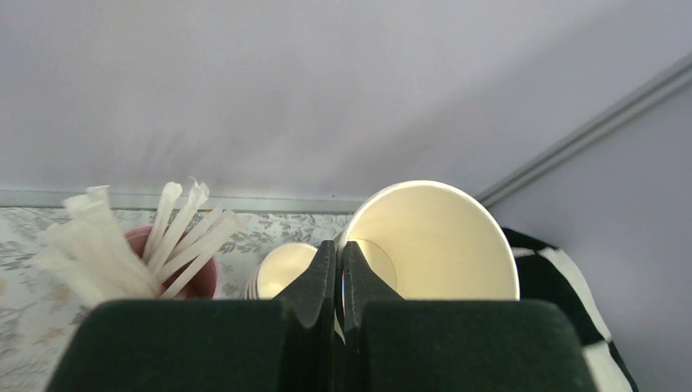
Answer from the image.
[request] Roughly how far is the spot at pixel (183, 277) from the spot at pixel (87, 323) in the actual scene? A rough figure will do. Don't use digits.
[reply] Three hundred forty-one millimetres.
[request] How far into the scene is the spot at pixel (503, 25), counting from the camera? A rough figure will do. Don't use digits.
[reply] Three hundred sixty-three millimetres.
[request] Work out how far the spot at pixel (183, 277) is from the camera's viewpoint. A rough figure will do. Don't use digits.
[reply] Three hundred forty-one millimetres.
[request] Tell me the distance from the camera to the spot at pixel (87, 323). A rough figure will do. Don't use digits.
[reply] Thirty-four millimetres.
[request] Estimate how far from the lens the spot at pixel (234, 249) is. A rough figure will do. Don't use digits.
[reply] Five hundred eleven millimetres.
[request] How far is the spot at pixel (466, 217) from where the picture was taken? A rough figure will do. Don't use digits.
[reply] One hundred sixty-six millimetres.
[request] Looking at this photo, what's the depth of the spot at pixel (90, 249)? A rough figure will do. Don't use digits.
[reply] Two hundred sixty millimetres.
